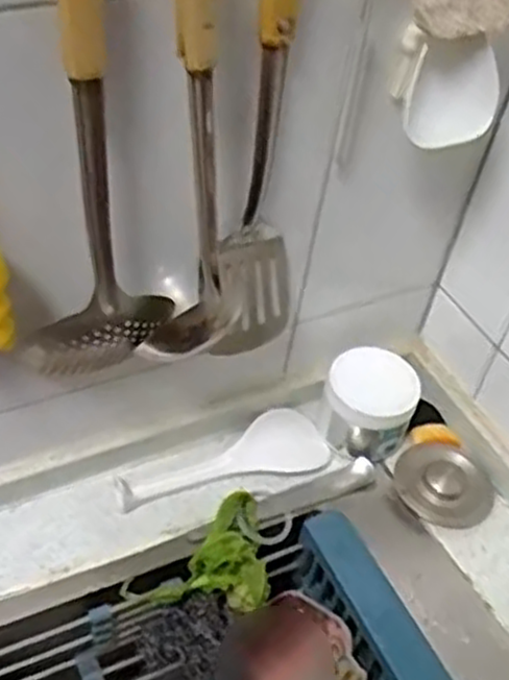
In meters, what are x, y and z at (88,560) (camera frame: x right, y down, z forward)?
(-0.134, 0.178, 0.641)

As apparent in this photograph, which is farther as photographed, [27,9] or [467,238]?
[467,238]

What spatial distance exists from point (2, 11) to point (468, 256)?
461mm

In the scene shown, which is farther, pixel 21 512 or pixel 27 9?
pixel 21 512

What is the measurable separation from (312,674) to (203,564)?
12.7cm

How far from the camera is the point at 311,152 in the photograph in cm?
56.2

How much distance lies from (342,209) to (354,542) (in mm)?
276

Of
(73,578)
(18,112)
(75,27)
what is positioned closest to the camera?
(75,27)

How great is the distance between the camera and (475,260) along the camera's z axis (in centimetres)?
71.6

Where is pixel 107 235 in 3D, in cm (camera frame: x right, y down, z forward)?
(-8.8, -6.2, 47.8)

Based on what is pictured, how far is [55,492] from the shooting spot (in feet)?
2.197

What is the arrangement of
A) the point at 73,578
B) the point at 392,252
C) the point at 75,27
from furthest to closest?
the point at 392,252 > the point at 73,578 > the point at 75,27

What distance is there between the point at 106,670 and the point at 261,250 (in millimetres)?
365

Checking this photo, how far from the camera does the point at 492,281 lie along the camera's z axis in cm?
69.9

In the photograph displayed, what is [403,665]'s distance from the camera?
2.051 ft

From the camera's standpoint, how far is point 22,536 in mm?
645

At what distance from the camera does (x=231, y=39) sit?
47.0 cm

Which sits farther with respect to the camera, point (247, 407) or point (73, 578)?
point (247, 407)

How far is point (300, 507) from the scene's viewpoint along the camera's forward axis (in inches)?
27.52

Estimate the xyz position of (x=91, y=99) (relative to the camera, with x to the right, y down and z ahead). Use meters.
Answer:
(-0.086, -0.127, 0.424)

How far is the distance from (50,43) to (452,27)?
237 mm

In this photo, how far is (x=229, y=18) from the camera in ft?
1.505

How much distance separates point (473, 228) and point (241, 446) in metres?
0.275
